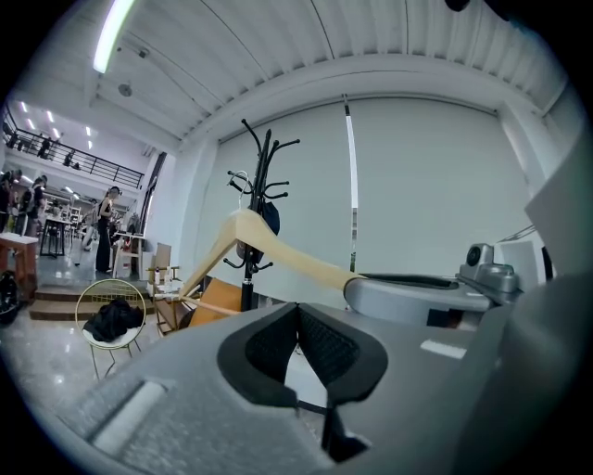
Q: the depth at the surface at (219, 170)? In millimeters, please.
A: approximately 1606 millimeters
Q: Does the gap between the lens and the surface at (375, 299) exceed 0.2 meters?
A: no
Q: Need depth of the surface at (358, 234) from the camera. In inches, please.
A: approximately 33.4 inches
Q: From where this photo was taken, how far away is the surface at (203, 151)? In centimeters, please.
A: approximately 154.7 centimeters
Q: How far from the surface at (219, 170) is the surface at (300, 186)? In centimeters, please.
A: approximately 127.9 centimeters
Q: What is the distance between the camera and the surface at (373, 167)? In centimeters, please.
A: approximately 85.5 centimeters
